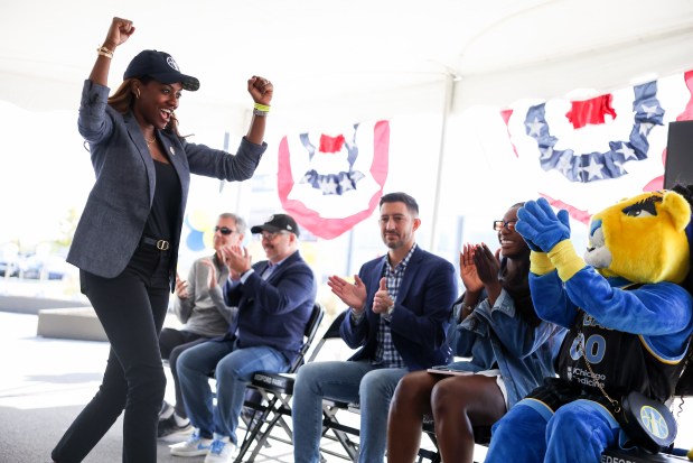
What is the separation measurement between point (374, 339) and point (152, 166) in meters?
1.50

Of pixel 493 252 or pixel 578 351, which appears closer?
pixel 578 351

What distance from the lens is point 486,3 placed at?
4238 mm

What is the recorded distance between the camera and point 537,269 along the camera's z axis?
2.27 meters

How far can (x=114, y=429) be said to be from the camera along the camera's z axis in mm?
4395

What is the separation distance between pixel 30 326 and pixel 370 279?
8504mm

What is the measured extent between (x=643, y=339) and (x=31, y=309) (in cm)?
1241

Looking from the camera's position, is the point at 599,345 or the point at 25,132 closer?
the point at 599,345

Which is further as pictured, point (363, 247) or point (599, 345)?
point (363, 247)

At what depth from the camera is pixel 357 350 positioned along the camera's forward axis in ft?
12.1

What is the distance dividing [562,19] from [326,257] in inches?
157

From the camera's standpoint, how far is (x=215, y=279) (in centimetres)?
452

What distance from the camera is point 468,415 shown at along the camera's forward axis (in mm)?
2547

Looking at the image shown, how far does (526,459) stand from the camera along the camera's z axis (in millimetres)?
2043

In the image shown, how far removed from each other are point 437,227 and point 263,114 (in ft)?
7.24

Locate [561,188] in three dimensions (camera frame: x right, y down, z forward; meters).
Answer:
(1.37, -0.27, 4.43)

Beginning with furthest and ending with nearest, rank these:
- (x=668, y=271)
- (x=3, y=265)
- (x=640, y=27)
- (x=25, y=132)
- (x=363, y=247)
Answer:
(x=363, y=247)
(x=3, y=265)
(x=25, y=132)
(x=640, y=27)
(x=668, y=271)

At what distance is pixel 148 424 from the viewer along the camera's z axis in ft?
7.59

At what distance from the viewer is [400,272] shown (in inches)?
139

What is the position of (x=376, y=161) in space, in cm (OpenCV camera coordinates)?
(25, -57, 567)

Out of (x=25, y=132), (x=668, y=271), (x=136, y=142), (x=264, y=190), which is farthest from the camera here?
(x=25, y=132)

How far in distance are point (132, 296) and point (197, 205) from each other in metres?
5.99

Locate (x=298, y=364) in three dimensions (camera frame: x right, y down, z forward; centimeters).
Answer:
(-28, 79, 410)
